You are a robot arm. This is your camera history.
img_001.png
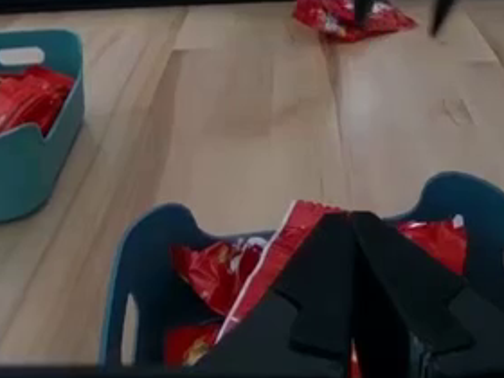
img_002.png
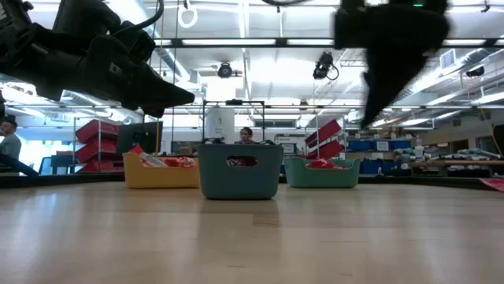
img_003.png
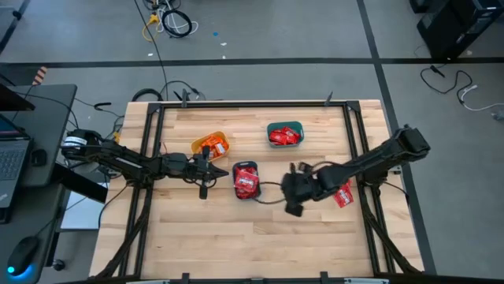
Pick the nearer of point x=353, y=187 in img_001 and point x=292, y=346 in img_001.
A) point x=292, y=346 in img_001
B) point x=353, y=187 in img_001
A
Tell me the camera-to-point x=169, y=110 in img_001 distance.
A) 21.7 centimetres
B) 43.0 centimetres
B
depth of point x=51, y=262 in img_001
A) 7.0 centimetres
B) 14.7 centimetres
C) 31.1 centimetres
C
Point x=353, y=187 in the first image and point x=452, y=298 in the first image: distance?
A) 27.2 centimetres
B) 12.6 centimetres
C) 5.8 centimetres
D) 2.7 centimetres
A
